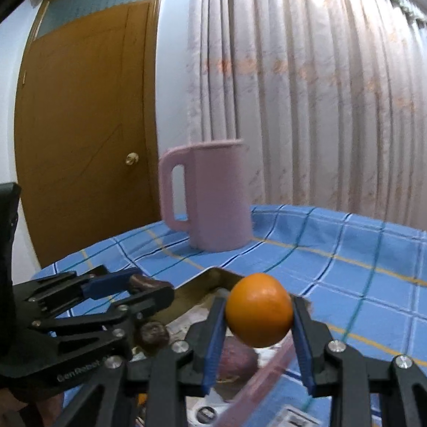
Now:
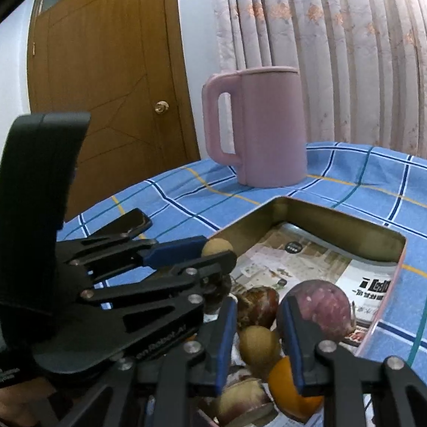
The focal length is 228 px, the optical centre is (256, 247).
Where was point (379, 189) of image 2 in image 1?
[313, 250]
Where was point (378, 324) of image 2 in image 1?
[285, 372]
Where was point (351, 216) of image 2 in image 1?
hidden
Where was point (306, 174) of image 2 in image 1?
[251, 237]
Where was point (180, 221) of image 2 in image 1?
hidden
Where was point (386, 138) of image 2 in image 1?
[344, 187]
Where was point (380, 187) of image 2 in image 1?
[315, 248]
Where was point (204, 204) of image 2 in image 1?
[159, 266]
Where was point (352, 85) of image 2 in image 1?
[312, 138]
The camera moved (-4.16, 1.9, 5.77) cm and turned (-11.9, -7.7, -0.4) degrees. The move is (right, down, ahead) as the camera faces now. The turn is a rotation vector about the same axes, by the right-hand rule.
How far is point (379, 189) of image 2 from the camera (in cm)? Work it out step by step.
Same point in image 1: (313, 250)
Lens distortion: too large to triangulate
Estimated depth: about 33.0 cm
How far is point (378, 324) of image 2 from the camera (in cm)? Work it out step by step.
Same point in image 1: (285, 372)
Lens distortion: too large to triangulate
Estimated depth: about 15.5 cm
